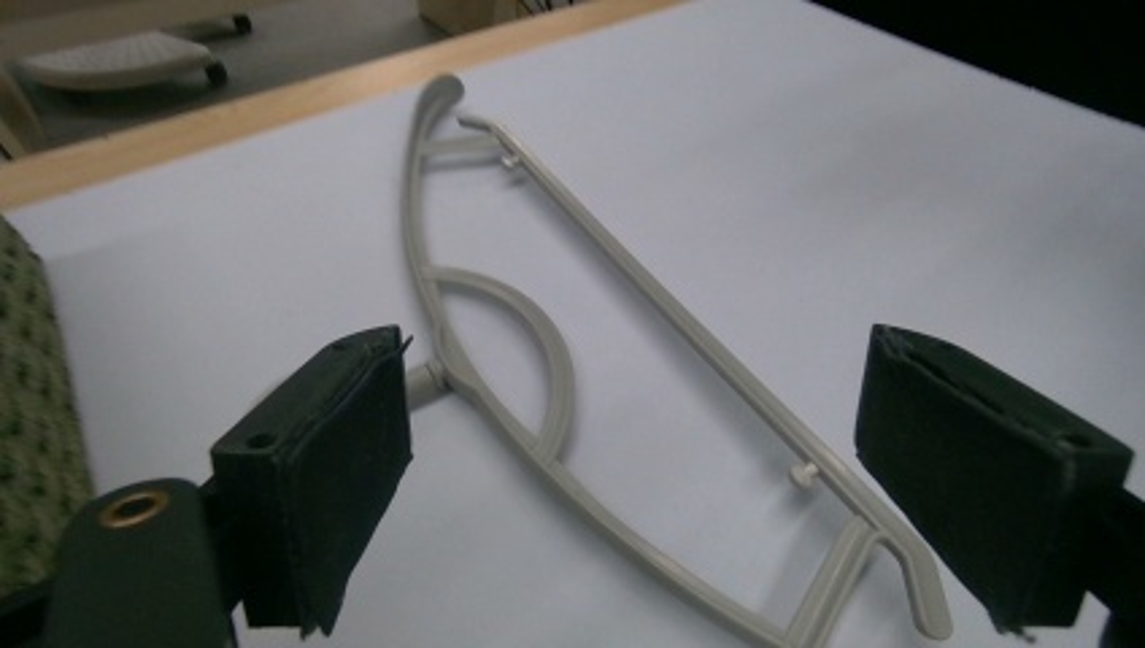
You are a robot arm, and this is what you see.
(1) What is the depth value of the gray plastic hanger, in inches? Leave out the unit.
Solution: 8.0
